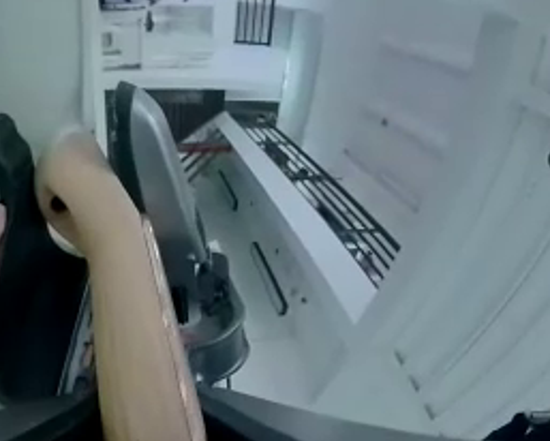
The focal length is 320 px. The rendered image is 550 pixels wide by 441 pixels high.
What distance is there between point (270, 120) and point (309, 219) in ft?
11.632

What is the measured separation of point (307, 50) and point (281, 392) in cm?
579.1

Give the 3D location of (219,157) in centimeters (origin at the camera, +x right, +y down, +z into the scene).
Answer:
(-82.8, -99.2, 503.1)

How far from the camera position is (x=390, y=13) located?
5164mm

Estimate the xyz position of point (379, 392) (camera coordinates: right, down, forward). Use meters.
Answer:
(0.930, 1.369, 2.620)

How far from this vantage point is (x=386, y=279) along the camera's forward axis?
2394 mm

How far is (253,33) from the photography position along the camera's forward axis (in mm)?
5580

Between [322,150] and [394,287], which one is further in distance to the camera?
[322,150]

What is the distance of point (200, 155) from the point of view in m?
4.814

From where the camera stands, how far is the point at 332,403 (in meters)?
3.093

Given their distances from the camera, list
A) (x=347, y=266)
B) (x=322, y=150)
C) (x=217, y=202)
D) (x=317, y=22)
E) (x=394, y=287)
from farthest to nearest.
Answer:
1. (x=322, y=150)
2. (x=317, y=22)
3. (x=217, y=202)
4. (x=347, y=266)
5. (x=394, y=287)

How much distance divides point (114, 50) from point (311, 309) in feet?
10.889

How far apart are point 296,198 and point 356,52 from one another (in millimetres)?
3630

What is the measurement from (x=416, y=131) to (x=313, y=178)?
1895 millimetres

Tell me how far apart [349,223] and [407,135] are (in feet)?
7.582

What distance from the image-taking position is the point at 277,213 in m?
3.902

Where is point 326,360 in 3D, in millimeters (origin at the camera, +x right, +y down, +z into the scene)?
(567, 1374, 3253)

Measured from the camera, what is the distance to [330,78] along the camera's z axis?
625.6 centimetres

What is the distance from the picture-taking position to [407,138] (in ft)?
18.220

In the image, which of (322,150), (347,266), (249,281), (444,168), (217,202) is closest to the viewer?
(444,168)

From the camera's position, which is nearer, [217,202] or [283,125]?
[217,202]

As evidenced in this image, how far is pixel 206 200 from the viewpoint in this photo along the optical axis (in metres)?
5.111

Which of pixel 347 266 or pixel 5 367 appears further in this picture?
pixel 347 266
